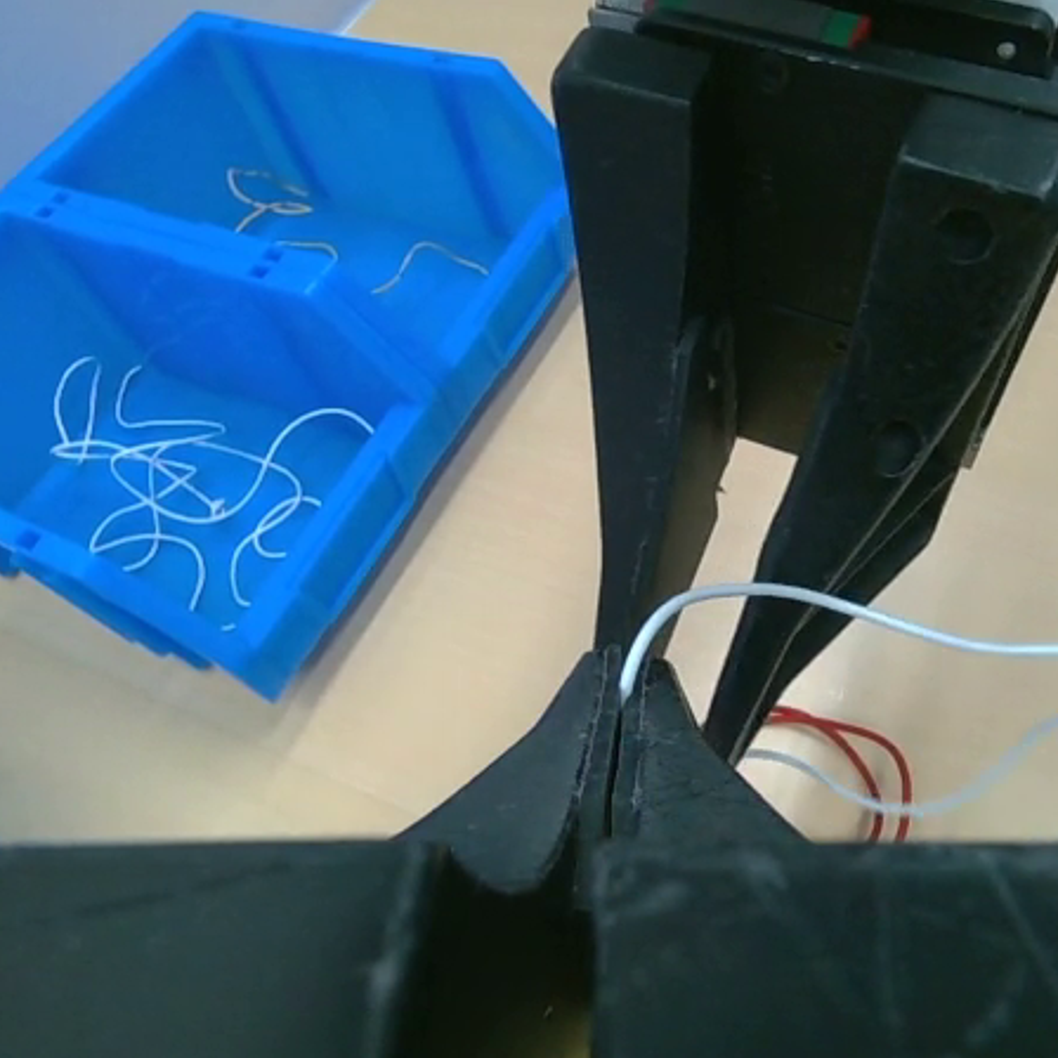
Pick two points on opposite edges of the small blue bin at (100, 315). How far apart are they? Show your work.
True size ≈ 24.7 cm
Edges: (21, 176), (442, 456)
Apparent size = √((442 - 21)² + (456 - 176)²) = 506 px
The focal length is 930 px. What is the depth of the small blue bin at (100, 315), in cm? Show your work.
Distance = focal length × true size / apparent size = 930 × 24.7 / 506 = 45.4 cm
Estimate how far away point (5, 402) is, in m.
0.46
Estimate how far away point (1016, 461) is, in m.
0.42
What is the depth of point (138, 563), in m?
0.45
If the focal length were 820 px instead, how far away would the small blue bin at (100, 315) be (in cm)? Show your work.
Distance = focal length × true size / apparent size = 820 × 24.7 / 506 = 40.0 cm
